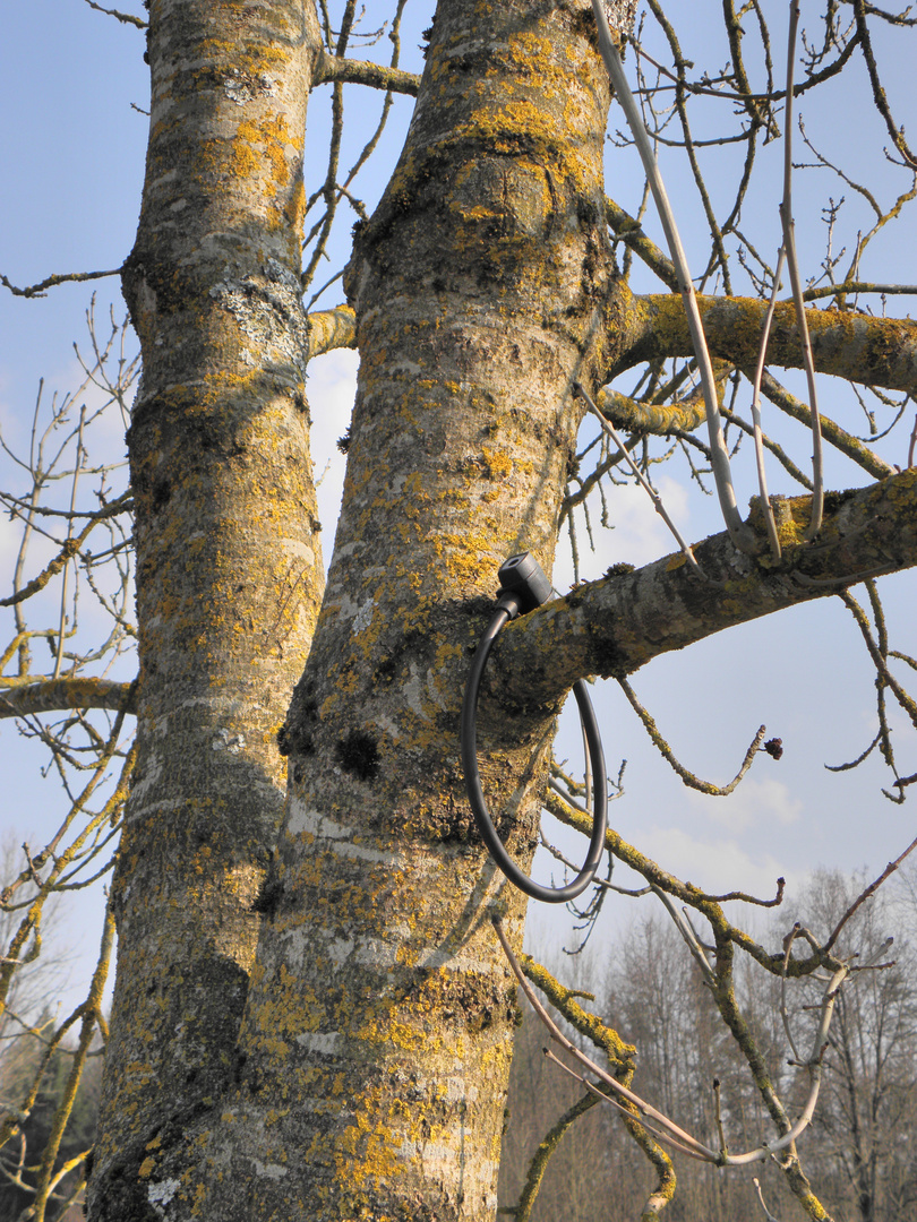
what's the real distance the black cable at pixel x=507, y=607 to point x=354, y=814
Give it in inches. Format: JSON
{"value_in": 6.8}
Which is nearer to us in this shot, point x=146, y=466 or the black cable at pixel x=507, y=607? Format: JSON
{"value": "black cable at pixel x=507, y=607"}
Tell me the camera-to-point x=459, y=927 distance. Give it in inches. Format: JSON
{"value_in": 29.3}
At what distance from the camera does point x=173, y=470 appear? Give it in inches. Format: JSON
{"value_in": 43.0}
